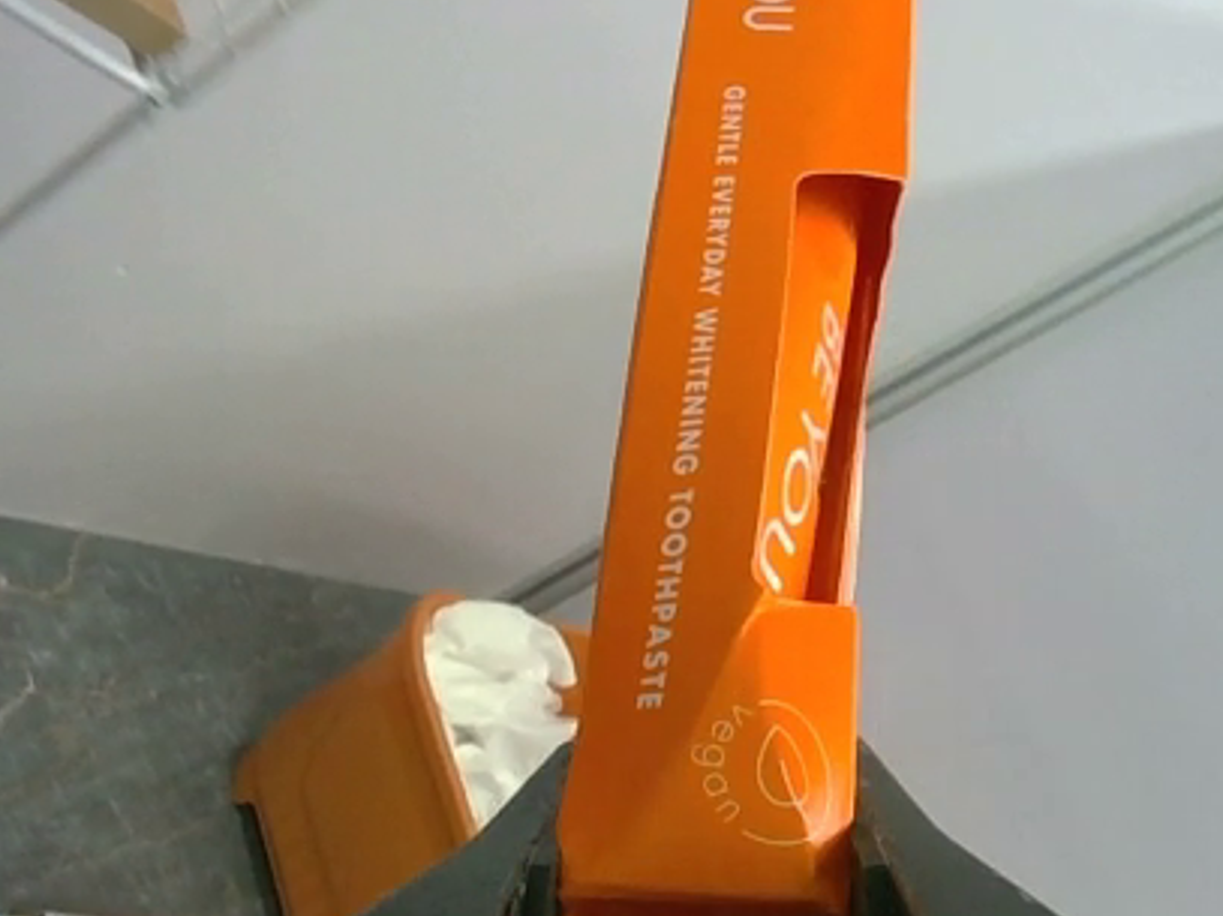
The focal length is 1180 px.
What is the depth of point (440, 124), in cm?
54.0
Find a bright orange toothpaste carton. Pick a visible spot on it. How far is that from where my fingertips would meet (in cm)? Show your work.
Where the fingertips would meet: at (710, 752), depth ~ 14.9 cm
Bright orange toothpaste carton: at (752, 451), depth ~ 12.3 cm
Ahead = object depth - fingertip depth = 12.3 - 14.9 = -2.6 cm
Right of the fingertips ~ 0.5 cm
Down from the fingertips ~ -3.5 cm
Distance = sqrt(ahead**2 + right**2 + down**2) = sqrt((-2.6)**2 + 0.5**2 + (-3.5)**2) = 4.4 cm
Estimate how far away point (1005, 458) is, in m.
0.99
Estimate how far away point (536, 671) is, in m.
0.82
